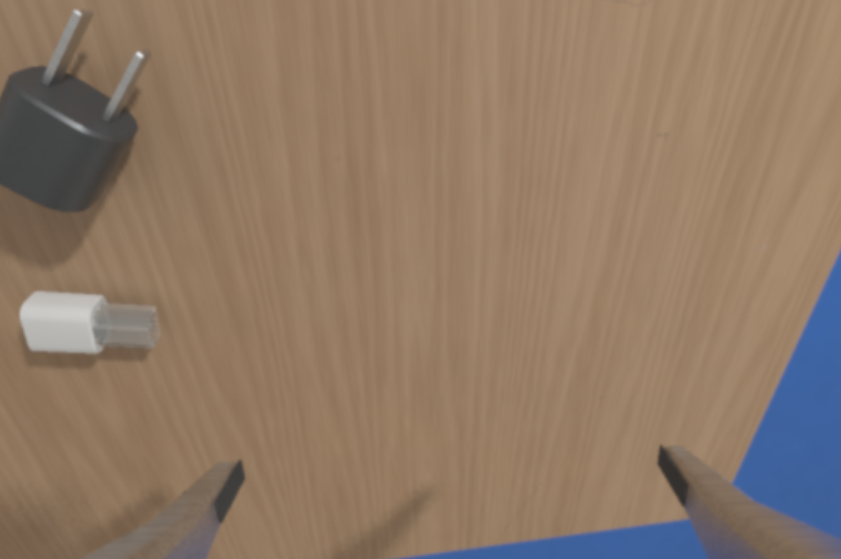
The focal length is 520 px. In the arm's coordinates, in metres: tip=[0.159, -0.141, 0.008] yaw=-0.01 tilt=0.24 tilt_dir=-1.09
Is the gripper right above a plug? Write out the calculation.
Plug: pixel (85, 323)
Spot straight below the gripper: (429, 325)
Offset right in the image ≈ -0.100 m
Offset up in the image ≈ 0.022 m
Image right, in the arm's axes = (cos(yaw), sin(yaw)) = (cos(-0.01), sin(-0.01)) = (1.000, -0.010)
Image up, in the arm's axes = (-sin(yaw), cos(yaw)) = (0.010, 1.000)
Move = offset right · image right + offset up · image up = -0.100 · (1.000, -0.010) + 0.022 · (0.010, 1.000) = (-0.100, 0.023) m
Goal = tip + move = (0.159, -0.141) + (-0.100, 0.023) = (0.059, -0.118) m
Length of the move = √((-0.100)² + 0.023²) = 0.103 m
Lined up (within 0.02 m)? 0.103 ≥ 0.02, so no
